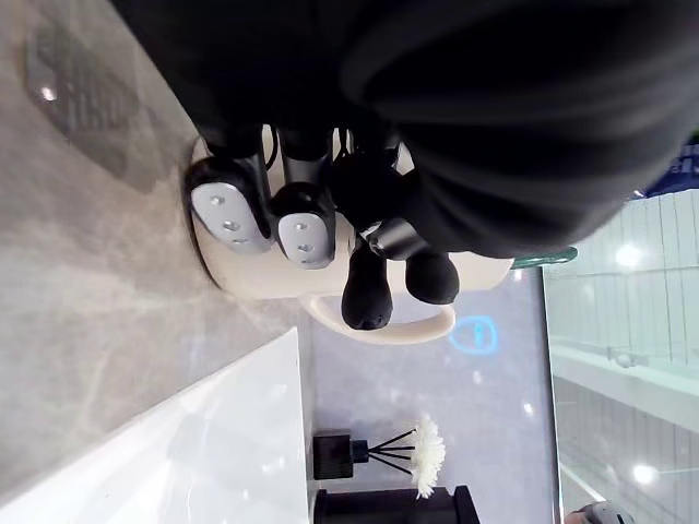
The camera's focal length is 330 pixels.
From the camera's viewpoint, is the spot at x=236, y=451 closer in than the spot at x=333, y=215? Reply YES or NO. NO
what is distance of the spot at x=79, y=222 to the camera about 2.8 in
What depth would a depth sensor at the camera report for the spot at x=30, y=30? about 2.3 in
Distance of the spot at x=54, y=493 from the lens? about 5.5 in
how far is the spot at x=212, y=80 from the spot at x=54, y=493 in real life about 7.1 in
Depth ordering question: the spot at x=212, y=80 in front of the spot at x=392, y=227 relative to the camera? Reply YES or NO. YES
Report the point-to-point distance between the spot at x=79, y=222 and the spot at x=333, y=215. about 2.4 in
